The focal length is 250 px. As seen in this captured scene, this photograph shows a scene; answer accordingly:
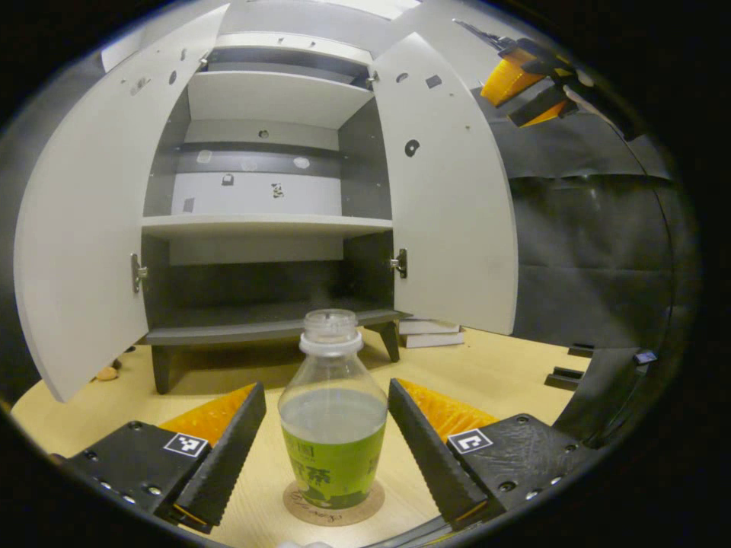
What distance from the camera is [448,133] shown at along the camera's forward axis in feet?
1.038

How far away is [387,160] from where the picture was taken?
0.467 m

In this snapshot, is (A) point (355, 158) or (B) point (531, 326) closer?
(A) point (355, 158)

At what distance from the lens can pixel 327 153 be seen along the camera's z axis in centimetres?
67.9

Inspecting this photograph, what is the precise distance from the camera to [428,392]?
12.3 cm

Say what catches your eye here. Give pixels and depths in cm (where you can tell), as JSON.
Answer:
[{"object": "bottle", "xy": [333, 427], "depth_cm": 10.3}, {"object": "cabinet", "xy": [269, 229]}, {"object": "worktop", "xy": [490, 374], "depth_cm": 41.2}, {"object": "round coaster", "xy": [334, 516]}]

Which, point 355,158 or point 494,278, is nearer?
point 494,278

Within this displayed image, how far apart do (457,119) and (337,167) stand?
0.481 m

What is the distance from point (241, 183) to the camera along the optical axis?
1.782 ft

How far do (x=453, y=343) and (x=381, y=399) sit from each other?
51.3 centimetres

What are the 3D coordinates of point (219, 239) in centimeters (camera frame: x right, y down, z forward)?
(-33.2, -9.4, 48.2)

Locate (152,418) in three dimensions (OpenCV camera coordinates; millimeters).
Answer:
(-308, 254, 192)

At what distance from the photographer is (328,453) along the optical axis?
9.8 cm

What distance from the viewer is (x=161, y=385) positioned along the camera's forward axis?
262mm

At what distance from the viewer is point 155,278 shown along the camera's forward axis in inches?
12.18

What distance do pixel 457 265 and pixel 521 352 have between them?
0.379 meters

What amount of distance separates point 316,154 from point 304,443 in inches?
30.59

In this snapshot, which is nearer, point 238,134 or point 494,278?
point 494,278
